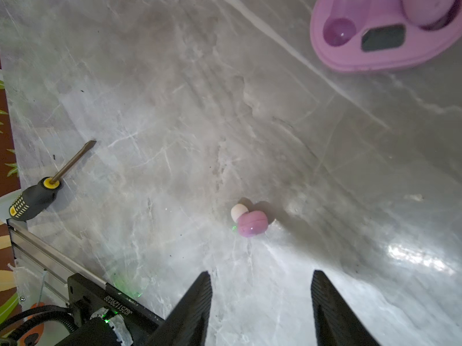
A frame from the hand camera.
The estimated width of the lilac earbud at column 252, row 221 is 19 millimetres.
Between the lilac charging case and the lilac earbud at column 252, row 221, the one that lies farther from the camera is the lilac earbud.
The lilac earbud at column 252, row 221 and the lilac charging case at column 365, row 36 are 106 millimetres apart.
